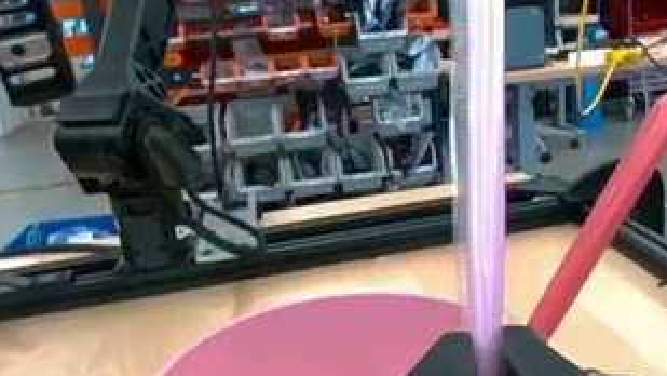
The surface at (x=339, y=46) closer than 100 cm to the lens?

No

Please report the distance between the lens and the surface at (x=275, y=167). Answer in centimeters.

I'd say 222.7 cm.

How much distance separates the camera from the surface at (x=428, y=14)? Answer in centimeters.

About 215.9 cm from the camera.

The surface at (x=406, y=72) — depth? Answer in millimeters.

About 2144 mm from the camera.

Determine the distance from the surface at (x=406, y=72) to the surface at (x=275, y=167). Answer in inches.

Estimated: 19.8 in.

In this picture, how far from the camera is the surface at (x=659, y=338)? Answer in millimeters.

Roughly 394 mm.

